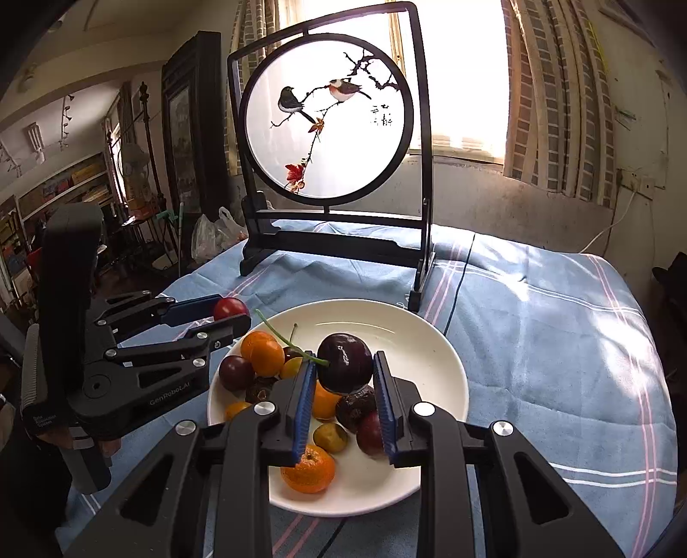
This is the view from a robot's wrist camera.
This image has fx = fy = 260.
Pick the nearer of the spot at (494,254) and the spot at (564,352). Format: JSON
Answer: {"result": "spot at (564,352)"}
Pick the nearer of the spot at (502,212) and the spot at (523,283). Format: JSON
Answer: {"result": "spot at (523,283)"}
Pick the nearer of the spot at (464,396) and the spot at (157,241). Format: JSON
Answer: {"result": "spot at (464,396)"}
Between the spot at (494,254) and the spot at (513,413), what's the distance (inches)? Format: JSON
Answer: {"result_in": 13.7}
Tell me how far into the scene the spot at (513,413) sits, measured from the camera. [inches] Format: JSON
Answer: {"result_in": 8.2}
I'd like to know the distance between the spot at (564,352) and the spot at (502,212). [inches] Format: JSON
Answer: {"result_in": 31.2}
